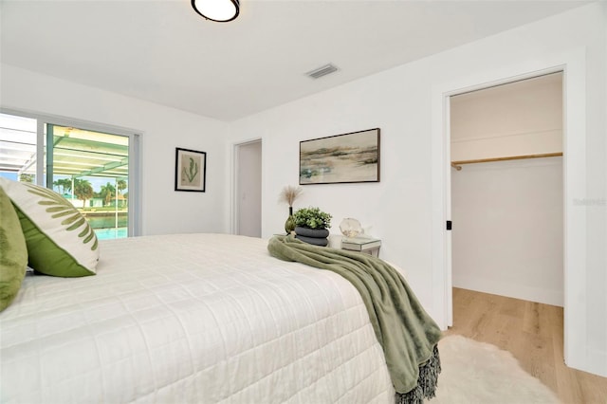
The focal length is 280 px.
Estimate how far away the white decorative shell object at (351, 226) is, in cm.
297.5
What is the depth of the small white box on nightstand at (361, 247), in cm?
275.1
